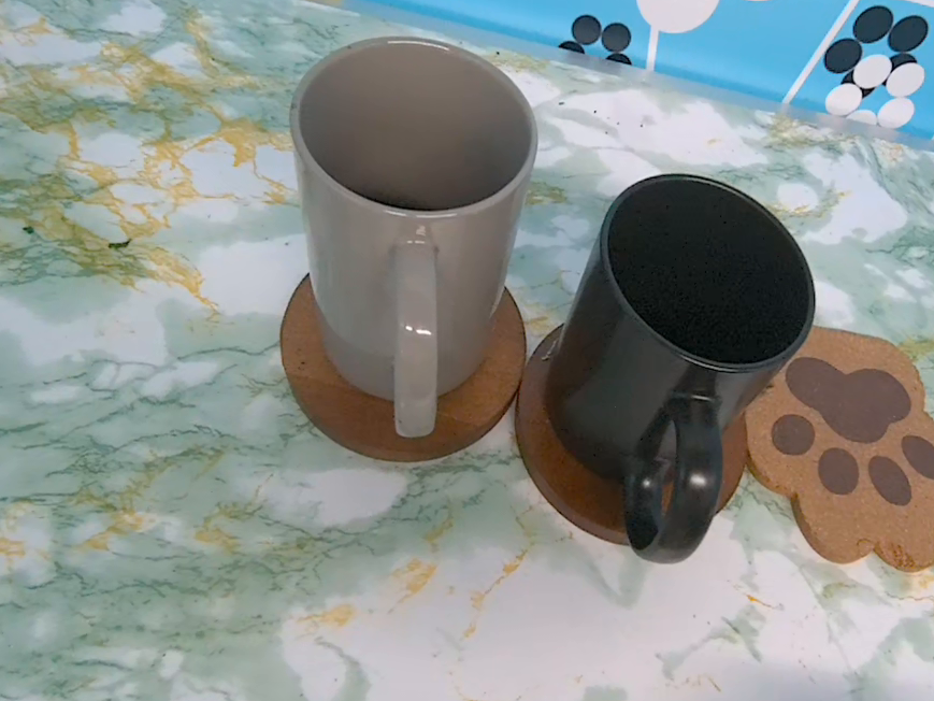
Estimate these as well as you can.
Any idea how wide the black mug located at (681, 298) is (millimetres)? 70 millimetres
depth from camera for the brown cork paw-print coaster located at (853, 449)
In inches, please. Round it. 14 inches
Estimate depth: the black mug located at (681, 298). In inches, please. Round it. 12 inches
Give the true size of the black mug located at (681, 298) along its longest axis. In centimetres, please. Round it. 12 centimetres
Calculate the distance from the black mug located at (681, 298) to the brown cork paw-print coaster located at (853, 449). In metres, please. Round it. 0.12 metres
